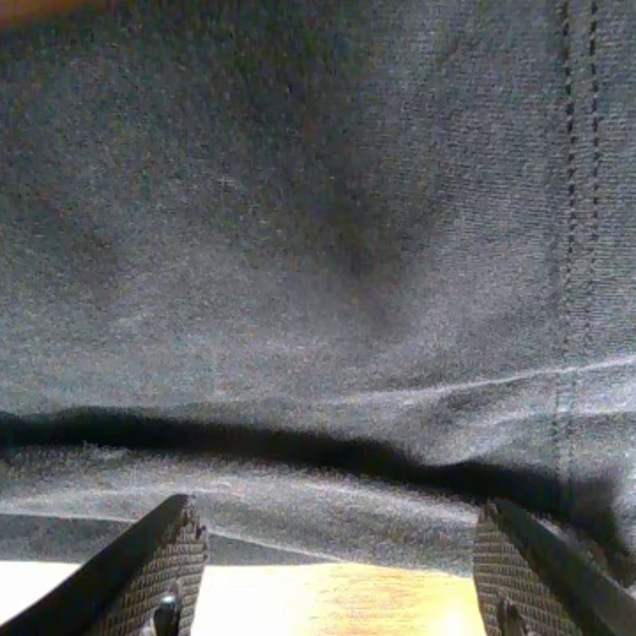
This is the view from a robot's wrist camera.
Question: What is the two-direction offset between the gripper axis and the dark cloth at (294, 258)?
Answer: 0.8 cm to the left, then 3.7 cm up.

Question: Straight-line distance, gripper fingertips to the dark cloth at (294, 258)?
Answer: 4.8 cm.

